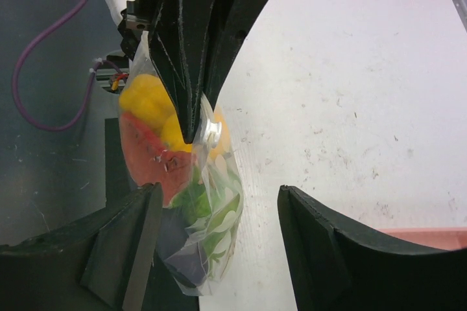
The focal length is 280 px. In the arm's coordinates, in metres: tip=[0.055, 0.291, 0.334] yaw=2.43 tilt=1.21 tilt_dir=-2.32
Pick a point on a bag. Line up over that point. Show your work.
Bag: at (193, 170)
Spot straight below the gripper: (210, 210)
Error right in the picture ≈ -0.014 m
Error up in the picture ≈ 0.027 m
Picture right, in the arm's axes = (cos(yaw), sin(yaw)) = (cos(2.43), sin(2.43)) = (-0.757, 0.653)
Picture up, in the arm's axes = (-sin(yaw), cos(yaw)) = (-0.653, -0.757)
Move = error right × picture right + error up × picture up = -0.014 × (-0.757, 0.653) + 0.027 × (-0.653, -0.757) = (-0.007, -0.030) m
Goal = tip + move = (0.055, 0.291) + (-0.007, -0.030) = (0.048, 0.261) m
Length of the move = √((-0.007)² + (-0.030)²) = 0.031 m
Lined up before moving (within 0.02 m)? 0.031 ≥ 0.02, so no
